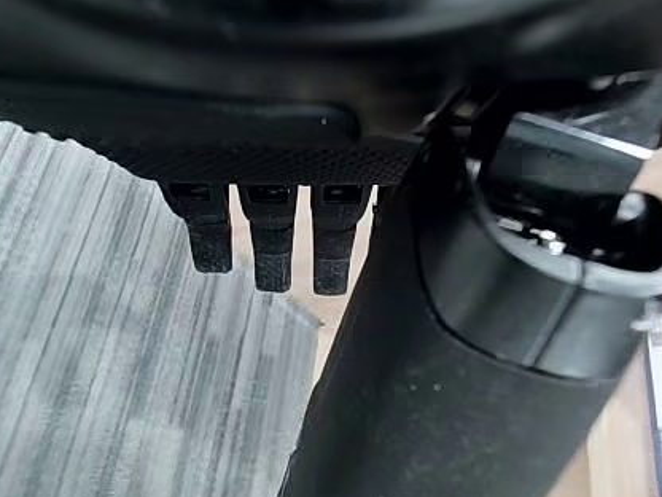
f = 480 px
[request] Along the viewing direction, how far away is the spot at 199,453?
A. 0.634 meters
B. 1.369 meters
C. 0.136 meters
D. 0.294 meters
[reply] A.
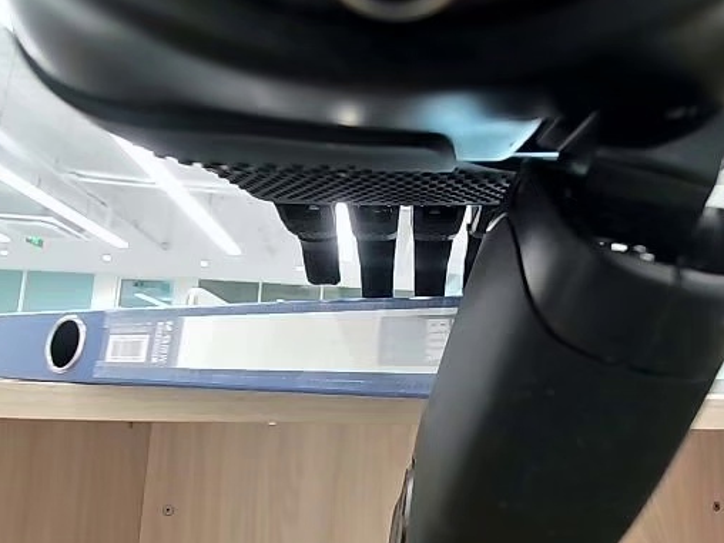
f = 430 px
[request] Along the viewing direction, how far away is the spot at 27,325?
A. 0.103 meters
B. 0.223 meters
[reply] B.
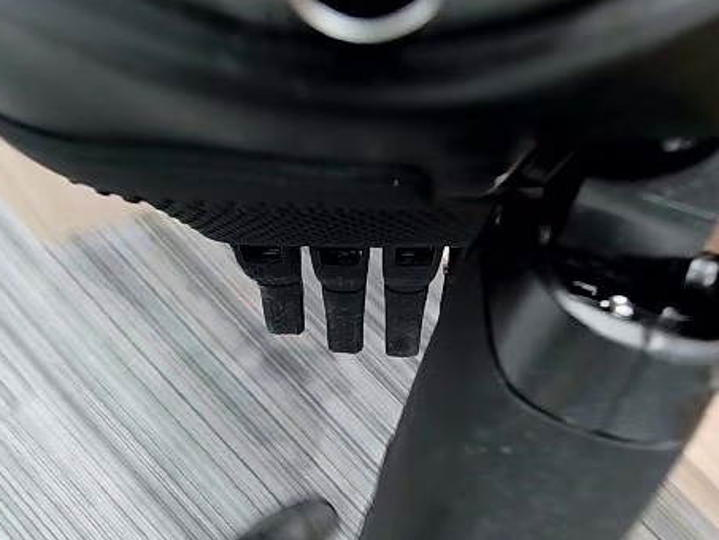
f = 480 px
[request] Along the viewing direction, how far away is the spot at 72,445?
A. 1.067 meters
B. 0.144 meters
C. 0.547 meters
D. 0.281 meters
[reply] C.
